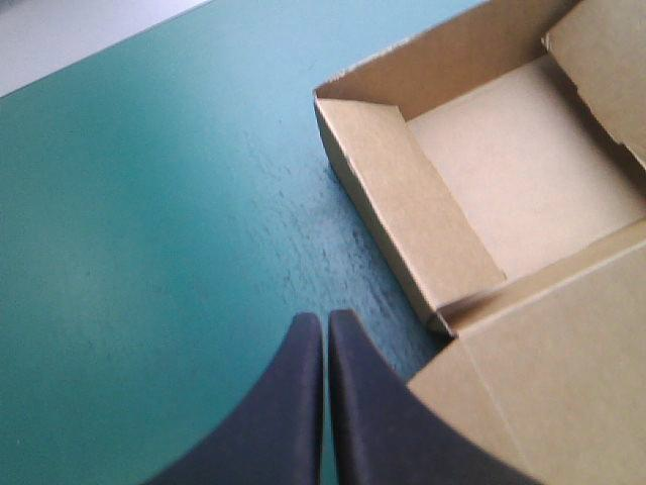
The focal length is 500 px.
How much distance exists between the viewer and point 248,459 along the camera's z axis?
2.48 inches

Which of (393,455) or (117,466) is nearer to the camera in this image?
(393,455)

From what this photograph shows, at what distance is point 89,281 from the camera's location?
0.458m

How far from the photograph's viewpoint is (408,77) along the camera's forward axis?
393 millimetres

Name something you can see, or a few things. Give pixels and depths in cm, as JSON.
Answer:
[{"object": "box", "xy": [526, 172], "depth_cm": 42.5}]

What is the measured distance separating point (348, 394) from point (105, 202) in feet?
1.499

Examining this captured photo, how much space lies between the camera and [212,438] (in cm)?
7.0

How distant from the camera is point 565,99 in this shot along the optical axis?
0.442 metres

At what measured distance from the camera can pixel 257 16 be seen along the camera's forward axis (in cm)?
53.5

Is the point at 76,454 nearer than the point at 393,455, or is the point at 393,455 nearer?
the point at 393,455

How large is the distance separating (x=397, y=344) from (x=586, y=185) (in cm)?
20.3

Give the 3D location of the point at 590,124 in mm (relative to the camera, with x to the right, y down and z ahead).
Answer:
(232, -79, 431)

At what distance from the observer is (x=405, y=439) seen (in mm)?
68

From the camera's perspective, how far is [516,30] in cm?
39.6

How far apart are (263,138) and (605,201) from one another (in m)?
0.302

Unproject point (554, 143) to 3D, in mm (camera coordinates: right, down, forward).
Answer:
(201, -63, 430)

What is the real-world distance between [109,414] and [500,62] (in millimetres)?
442
